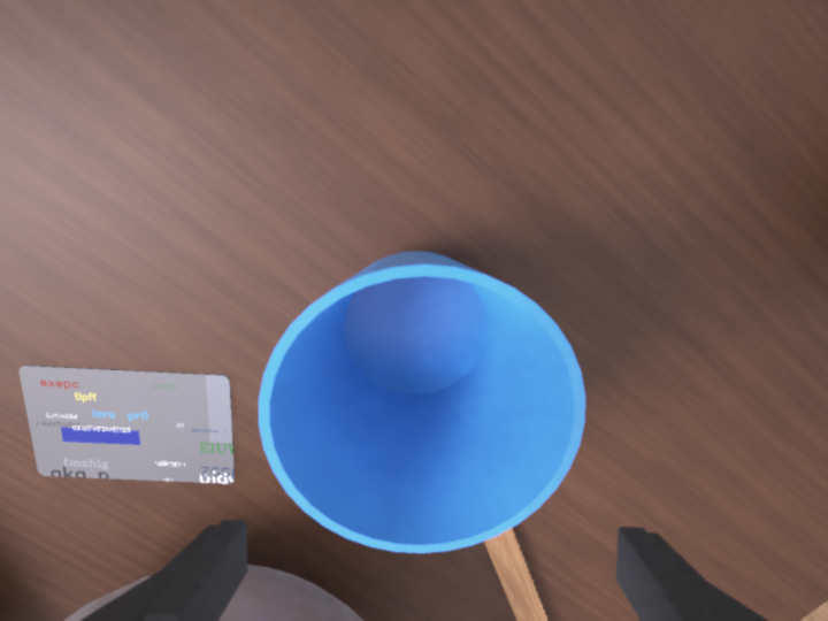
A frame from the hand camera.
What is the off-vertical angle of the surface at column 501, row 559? 90°
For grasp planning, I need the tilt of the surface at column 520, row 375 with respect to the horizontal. 79°
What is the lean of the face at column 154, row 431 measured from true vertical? 90°
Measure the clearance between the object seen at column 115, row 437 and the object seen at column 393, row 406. 4.9 centimeters
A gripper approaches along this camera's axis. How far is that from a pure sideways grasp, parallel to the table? 71°
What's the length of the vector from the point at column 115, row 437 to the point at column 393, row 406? 12.4 centimeters
